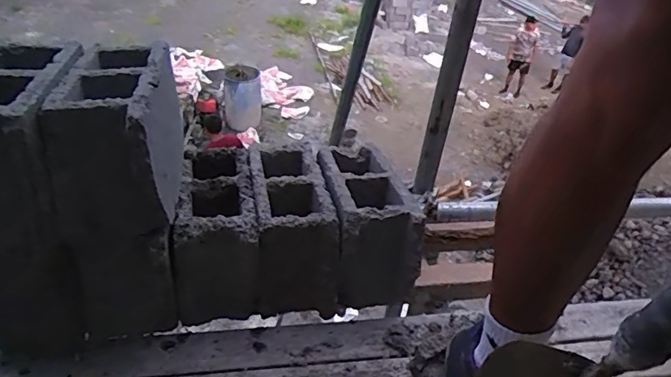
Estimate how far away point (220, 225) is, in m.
0.777
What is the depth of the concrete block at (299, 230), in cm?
85.7
